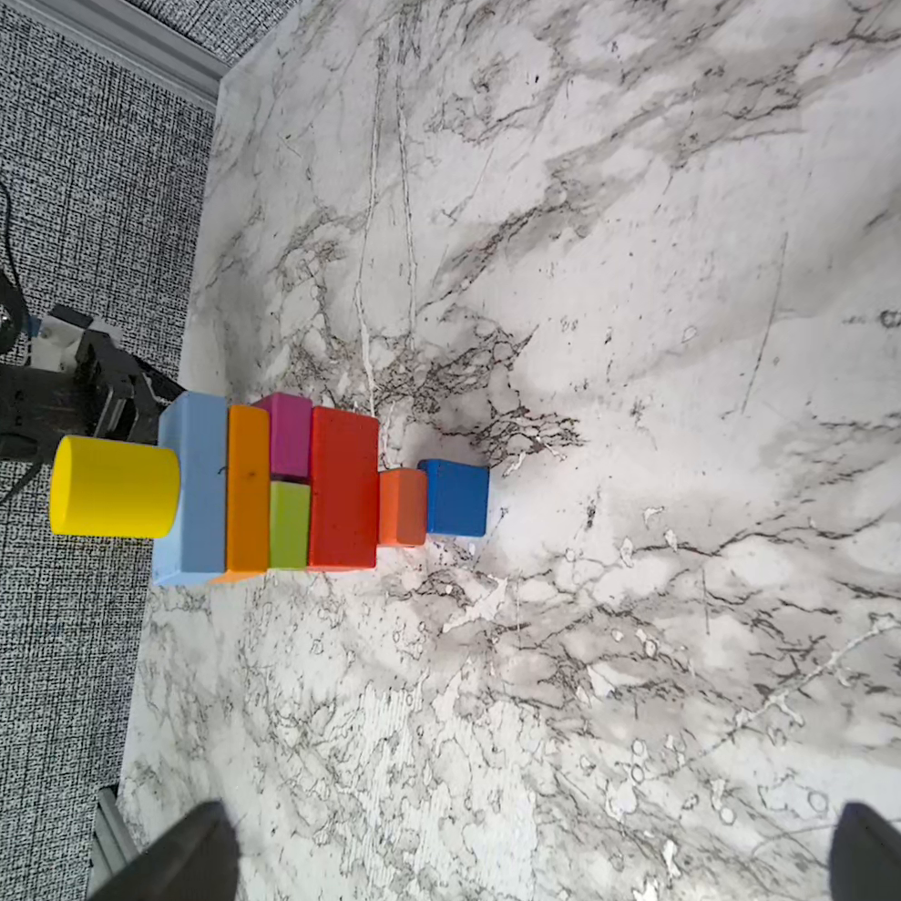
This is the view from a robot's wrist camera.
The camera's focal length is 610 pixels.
After a horizontal mirror of the image, is the red slab @ (x=344, y=435) found to the left or right of the blue block @ (x=192, y=424)? Format: JSON
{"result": "left"}

Where should a robot be, left or right of the orange slab @ (x=247, y=424), to pull it away from the side edge of the picture it's nearest? Format: JSON
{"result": "right"}

Which is horizontally closer to the image's right edge, the red slab @ (x=344, y=435) or the yellow cylinder @ (x=114, y=480)? Format: JSON
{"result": "the red slab"}

